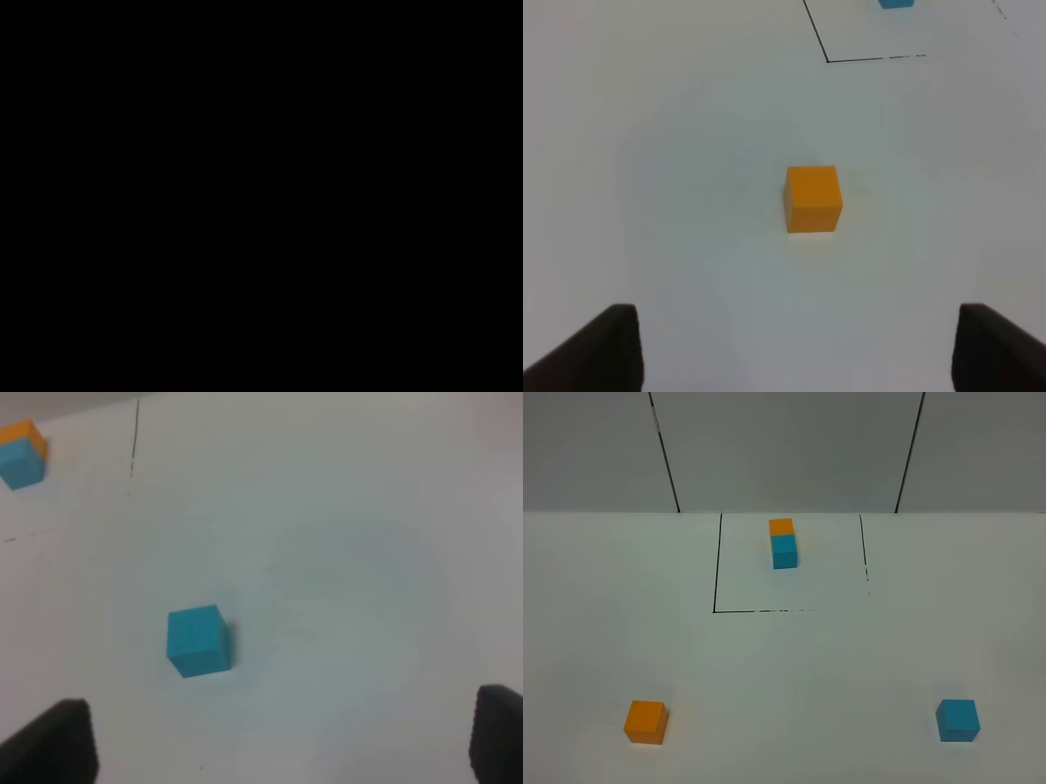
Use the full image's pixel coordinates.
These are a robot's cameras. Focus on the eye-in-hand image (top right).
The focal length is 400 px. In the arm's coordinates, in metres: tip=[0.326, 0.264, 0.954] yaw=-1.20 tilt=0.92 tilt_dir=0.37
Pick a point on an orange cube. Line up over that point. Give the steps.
Orange cube: pixel (811, 198)
Where the gripper would land: (783, 380)
Error right in the picture ~ 0.020 m
Error up in the picture ~ 0.120 m
Picture right, in the arm's axes = (cos(yaw), sin(yaw)) = (cos(-1.20), sin(-1.20)) = (0.362, -0.932)
Picture up, in the arm's axes = (-sin(yaw), cos(yaw)) = (0.932, 0.362)
Move = error right * picture right + error up * picture up = 0.020 * (0.362, -0.932) + 0.120 * (0.932, 0.362) = (0.119, 0.025) m
Target = tip + move = (0.326, 0.264) + (0.119, 0.025) = (0.445, 0.289) m
Distance to move = sqrt(0.119**2 + 0.025**2) = 0.122 m
Lined up to begin with (within 0.02 m)? 0.122 >= 0.02, so no
